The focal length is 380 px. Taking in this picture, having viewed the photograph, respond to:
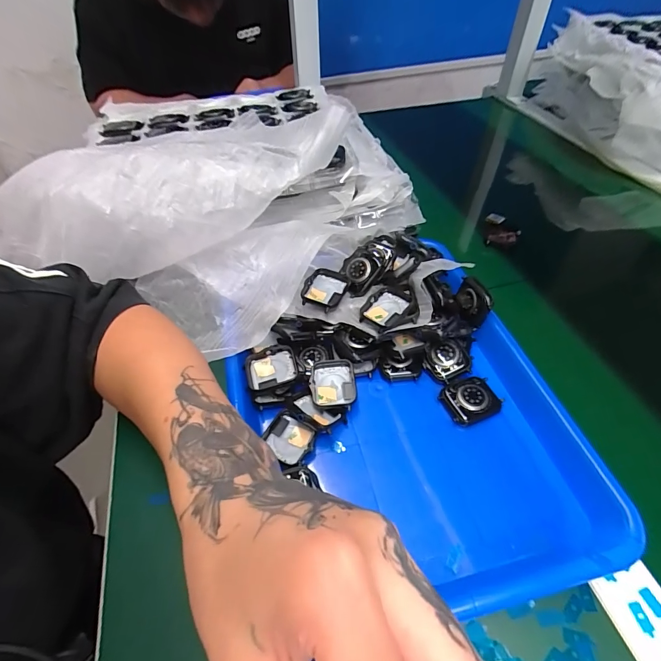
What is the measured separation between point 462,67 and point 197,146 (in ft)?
4.19

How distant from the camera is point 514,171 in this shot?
0.83m

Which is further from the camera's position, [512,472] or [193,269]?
[193,269]

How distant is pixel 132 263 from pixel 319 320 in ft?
0.58

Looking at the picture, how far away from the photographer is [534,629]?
228 millimetres

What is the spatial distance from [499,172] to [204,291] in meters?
0.77

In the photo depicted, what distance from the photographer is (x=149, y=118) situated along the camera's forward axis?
489 mm

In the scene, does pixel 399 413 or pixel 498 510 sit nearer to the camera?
pixel 498 510

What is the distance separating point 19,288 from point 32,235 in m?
0.10

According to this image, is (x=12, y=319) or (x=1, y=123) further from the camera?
(x=1, y=123)

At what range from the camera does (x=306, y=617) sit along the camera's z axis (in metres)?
0.11

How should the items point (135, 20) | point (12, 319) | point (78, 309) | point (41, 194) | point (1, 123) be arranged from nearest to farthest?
point (12, 319), point (78, 309), point (41, 194), point (135, 20), point (1, 123)

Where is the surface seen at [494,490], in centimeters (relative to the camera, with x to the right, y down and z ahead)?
(12.2, 11.8, 28.2)

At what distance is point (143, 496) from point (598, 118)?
79.3 centimetres

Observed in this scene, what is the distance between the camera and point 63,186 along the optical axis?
315 millimetres

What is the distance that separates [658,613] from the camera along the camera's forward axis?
0.23m

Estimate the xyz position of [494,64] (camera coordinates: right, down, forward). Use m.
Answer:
(0.544, -0.880, 1.257)

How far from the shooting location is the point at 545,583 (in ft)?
0.72

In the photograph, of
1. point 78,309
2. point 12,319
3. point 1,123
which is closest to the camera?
point 12,319

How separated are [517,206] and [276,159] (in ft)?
2.21

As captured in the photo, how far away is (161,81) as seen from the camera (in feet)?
2.77

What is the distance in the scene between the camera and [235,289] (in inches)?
14.19

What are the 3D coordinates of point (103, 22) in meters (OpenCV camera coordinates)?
(-0.494, -0.672, 0.826)
